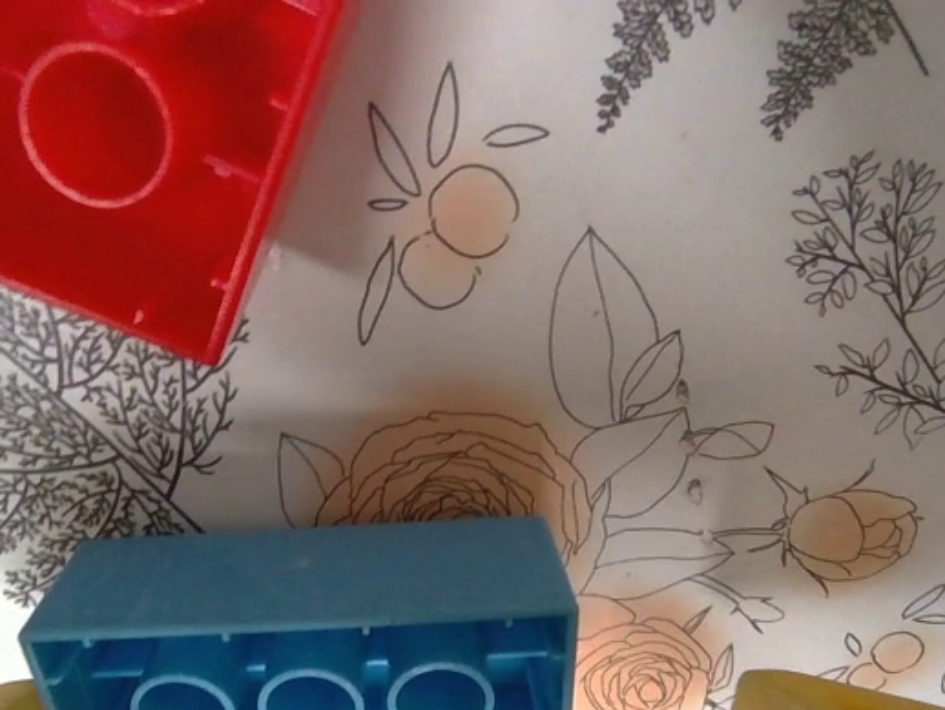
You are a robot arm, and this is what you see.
Question: Nudge the red lego at (104, 154) a little leftward in the picture: are the blue lego at (305, 685) and the red lego at (104, 154) then further apart or closer together?
Answer: further apart

Question: A lid slides in horizontally and hides the red lego at (104, 154) only after hiding the blue lego at (305, 685). From which side of the image does it enter: right or left?
Answer: right

